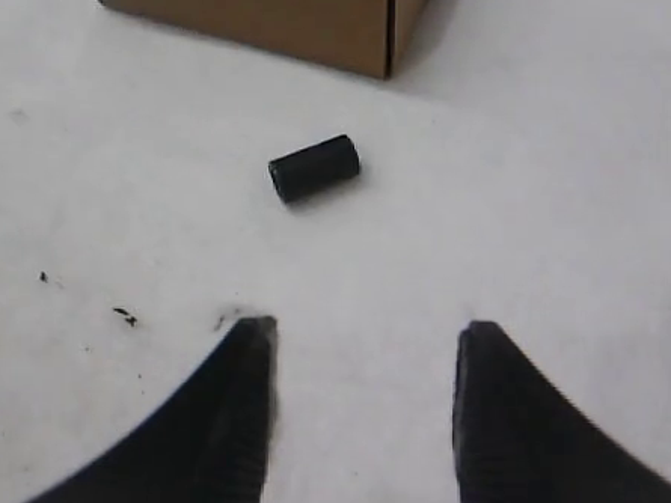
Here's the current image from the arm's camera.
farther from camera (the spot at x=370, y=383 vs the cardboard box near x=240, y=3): cardboard box near x=240, y=3
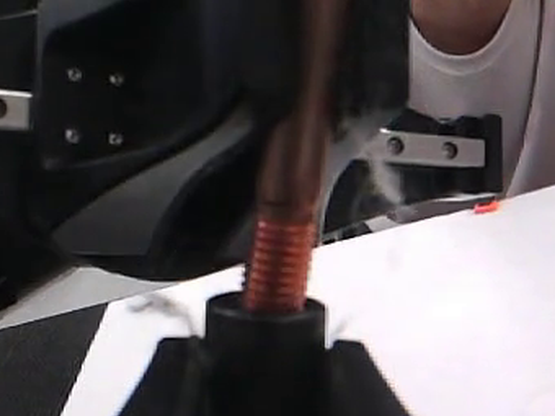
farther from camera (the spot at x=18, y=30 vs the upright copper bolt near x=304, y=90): spot at x=18, y=30
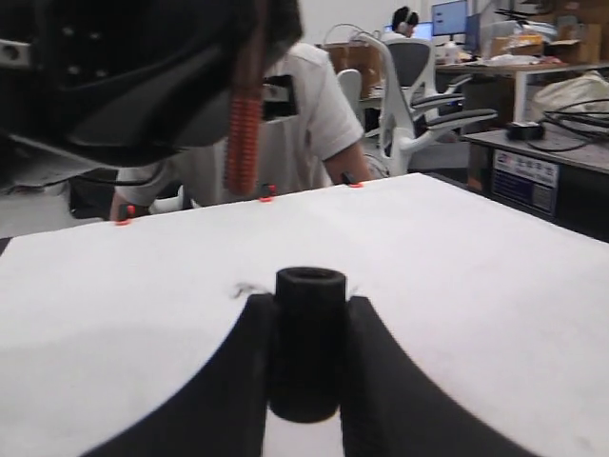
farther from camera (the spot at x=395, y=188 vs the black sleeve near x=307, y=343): spot at x=395, y=188
